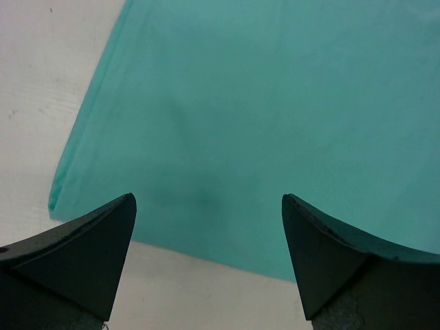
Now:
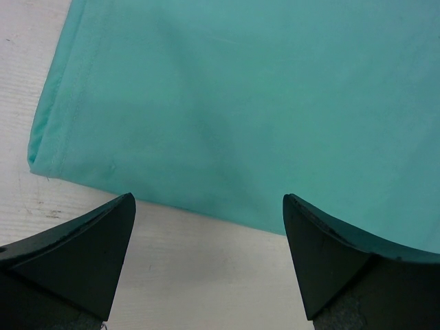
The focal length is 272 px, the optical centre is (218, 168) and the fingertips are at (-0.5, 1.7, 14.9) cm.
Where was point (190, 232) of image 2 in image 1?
[179, 270]
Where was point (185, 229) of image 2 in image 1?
[176, 268]
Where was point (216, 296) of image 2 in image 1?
[200, 327]
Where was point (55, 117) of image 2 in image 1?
[72, 172]
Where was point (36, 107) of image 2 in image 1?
[57, 163]
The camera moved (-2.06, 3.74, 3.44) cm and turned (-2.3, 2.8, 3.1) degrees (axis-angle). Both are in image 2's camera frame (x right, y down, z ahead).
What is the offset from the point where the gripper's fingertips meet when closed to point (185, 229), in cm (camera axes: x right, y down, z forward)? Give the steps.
In image 1: (176, 268)
Lens distortion: small
With the camera's turn undone = (176, 268) rotated by (2.3, -2.8, -3.1) degrees = (168, 259)
Shift in y = 259 - 229 = 30 px
Pixels from centre = 259 - 168 = 91 px
Depth = (focal length * move down - pixels from centre * move ahead) / shift = (272 * 3.74 - 91 * 3.44) / 30 = (1017.28 - 313.04) / 30 = 704.24 / 30 = 23.5 cm
Right of the camera = (x - centre x) * depth / focal length = (185 - 218) * 23.5 / 272 = -2.9 cm
Down from the camera = (y - centre y) * depth / focal length = (229 - 168) * 23.5 / 272 = 5.3 cm
From the fingertips = (right, down, depth) - fingertips = (-2.9, 5.3, 23.5) - (-0.5, 1.7, 14.9) = (-2.4, 3.6, 8.6) cm
Between the fingers? no
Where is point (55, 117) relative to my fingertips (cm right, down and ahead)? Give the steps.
In image 1: (72, 172)
Lens distortion: small
With the camera's turn undone = (72, 172) rotated by (2.3, -2.8, -3.1) degrees = (55, 170)
Shift in y = 170 - 117 = 53 px
Pixels from centre = 170 - 168 = 2 px
Depth = (focal length * move down - pixels from centre * move ahead) / shift = (272 * 3.74 - 2 * 3.44) / 53 = (1017.28 - 6.88) / 53 = 1010.4 / 53 = 19.1 cm
Right of the camera ~ -11.6 cm
Down from the camera ~ -3.6 cm
From the fingertips = (right, down, depth) - fingertips = (-11.6, -3.6, 19.1) - (-0.5, 1.7, 14.9) = (-11.1, -5.3, 4.2) cm
Between the fingers? no
